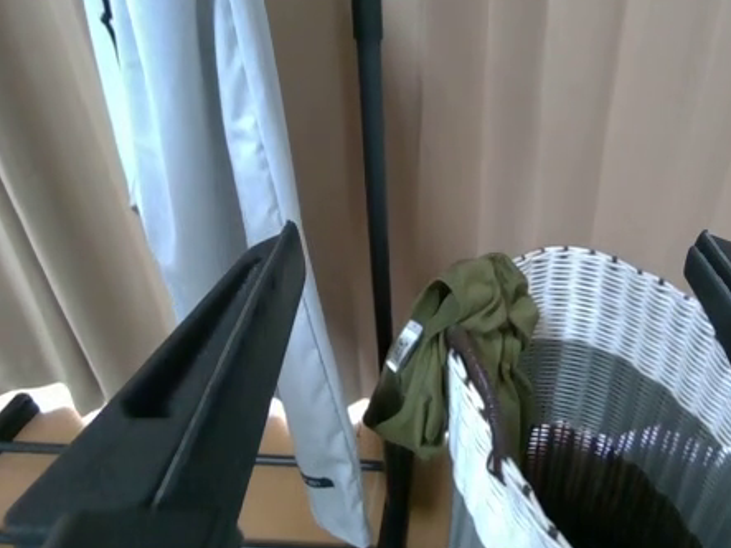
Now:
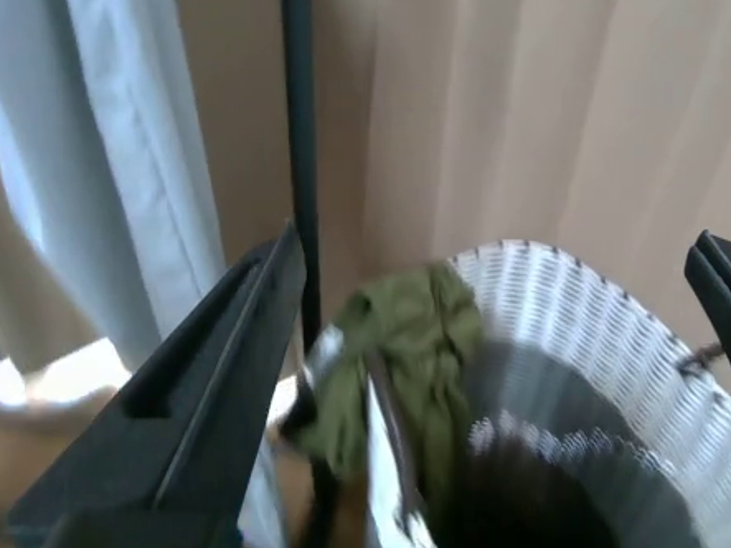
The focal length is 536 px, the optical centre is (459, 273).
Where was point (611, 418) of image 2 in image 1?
[661, 402]
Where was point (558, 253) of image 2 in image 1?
[596, 254]
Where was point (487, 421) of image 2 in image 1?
[544, 422]
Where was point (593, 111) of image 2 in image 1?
[614, 124]
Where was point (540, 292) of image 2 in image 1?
[583, 293]
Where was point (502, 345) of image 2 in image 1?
[551, 344]
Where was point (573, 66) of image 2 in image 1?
[593, 87]
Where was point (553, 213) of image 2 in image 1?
[586, 225]
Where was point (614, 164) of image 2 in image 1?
[637, 168]
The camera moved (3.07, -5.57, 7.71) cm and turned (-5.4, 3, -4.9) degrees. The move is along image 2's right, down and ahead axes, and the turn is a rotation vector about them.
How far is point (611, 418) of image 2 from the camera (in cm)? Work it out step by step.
Same point in image 1: (661, 402)
Lens distortion: small
Without the rotation = (661, 402) rotated by (5.4, -3, 4.9) degrees = (617, 363)
Parallax in y = 363 - 418 = -55 px
Pixels from centre = 363 - 273 = 90 px
Depth = (focal length · move down - pixels from centre · move ahead) / parallax = (536 · (-5.57) - 90 · 7.71) / (-55) = (-2985.52 - 693.9) / (-55) = -3679.42 / (-55) = 66.9 cm
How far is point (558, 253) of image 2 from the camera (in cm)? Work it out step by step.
Same point in image 1: (596, 254)
Lens distortion: small
Without the rotation = (596, 254) rotated by (5.4, -3, 4.9) degrees = (571, 214)
Parallax in y = 214 - 253 = -39 px
Pixels from centre = 214 - 273 = -59 px
Depth = (focal length · move down - pixels from centre · move ahead) / parallax = (536 · (-5.57) - (-59) · 7.71) / (-39) = (-2985.52 - (-454.89)) / (-39) = -2530.63 / (-39) = 64.9 cm
